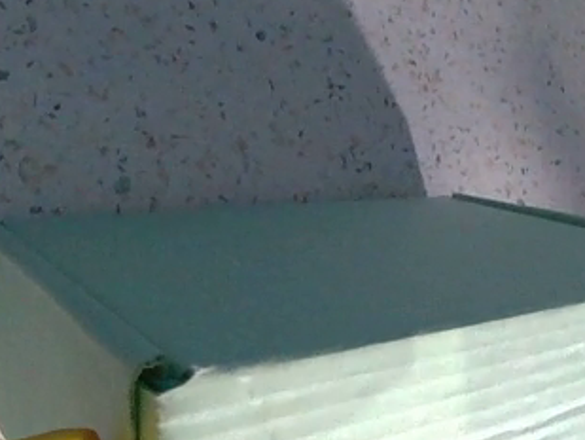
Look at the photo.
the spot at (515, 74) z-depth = 11.0 inches
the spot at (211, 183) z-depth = 8.3 inches
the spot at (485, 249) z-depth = 6.5 inches
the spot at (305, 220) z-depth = 7.6 inches
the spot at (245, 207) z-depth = 8.3 inches
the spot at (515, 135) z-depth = 10.9 inches
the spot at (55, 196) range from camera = 7.4 inches
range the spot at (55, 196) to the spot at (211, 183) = 1.7 inches
